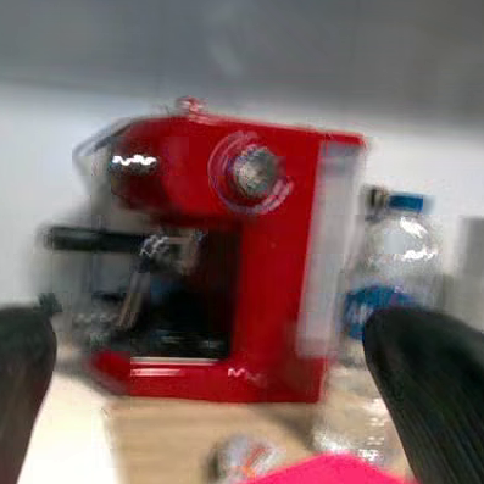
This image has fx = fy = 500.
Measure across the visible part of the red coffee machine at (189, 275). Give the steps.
True size ≈ 26.4 cm
Endpoints: (168, 396), (219, 116)
Size in pixels = √((219 - 168)² + (396 - 116)²) = 285 px
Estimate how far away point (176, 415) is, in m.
0.445
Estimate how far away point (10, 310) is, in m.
0.090
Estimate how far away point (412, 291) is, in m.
0.357
